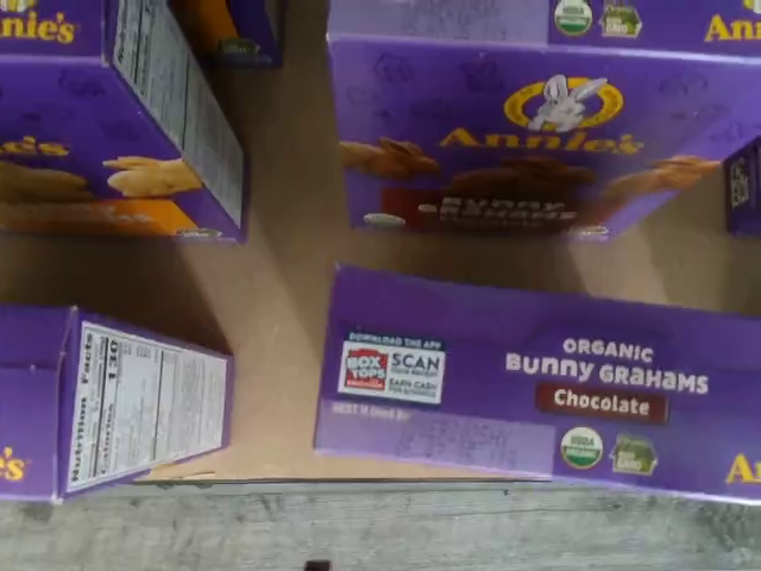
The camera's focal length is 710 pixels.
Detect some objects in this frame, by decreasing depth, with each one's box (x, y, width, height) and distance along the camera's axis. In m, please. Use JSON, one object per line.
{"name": "purple cracker box", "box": [170, 0, 117, 68], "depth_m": 0.352}
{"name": "purple cracker box", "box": [328, 0, 433, 240], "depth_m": 0.228}
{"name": "purple cracker box", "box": [0, 0, 246, 241], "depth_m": 0.223}
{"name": "purple cracker box", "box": [0, 305, 233, 197], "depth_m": 0.182}
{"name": "purple cracker box", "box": [315, 268, 446, 235], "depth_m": 0.171}

